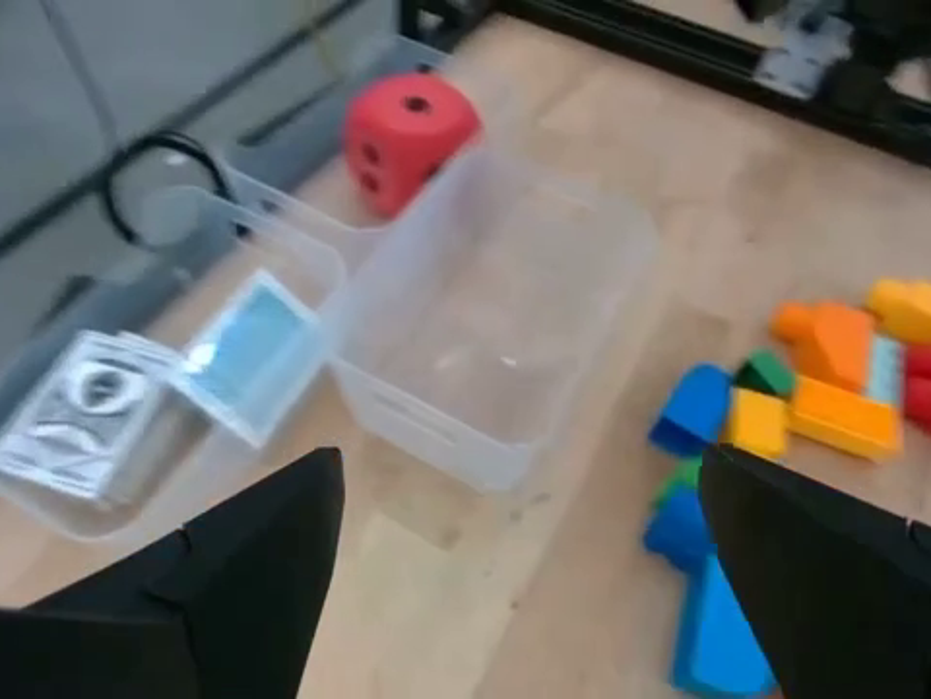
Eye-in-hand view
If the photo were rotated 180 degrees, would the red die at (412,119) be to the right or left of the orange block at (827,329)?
Right
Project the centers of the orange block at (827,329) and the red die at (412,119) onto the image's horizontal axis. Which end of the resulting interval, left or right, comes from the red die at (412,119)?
Left
